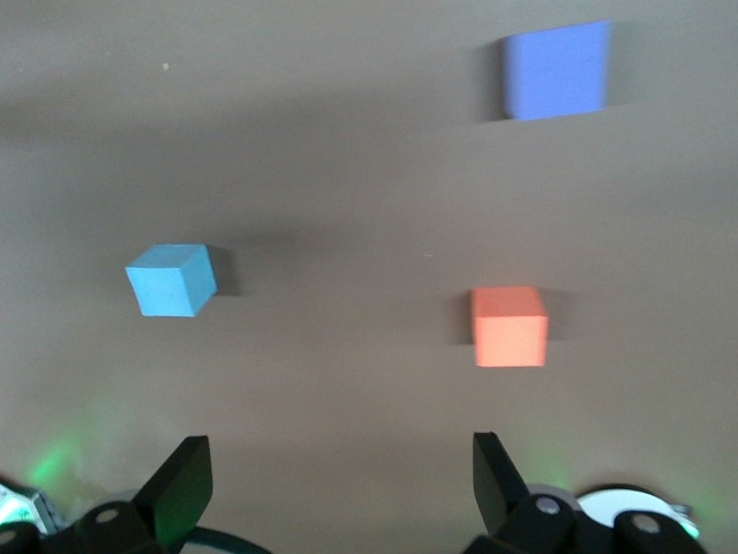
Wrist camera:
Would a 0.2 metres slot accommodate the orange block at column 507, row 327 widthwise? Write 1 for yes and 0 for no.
1

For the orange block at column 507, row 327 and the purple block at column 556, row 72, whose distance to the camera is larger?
I'd go with the orange block.

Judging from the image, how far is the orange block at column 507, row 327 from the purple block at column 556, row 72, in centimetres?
roughly 22.9 centimetres

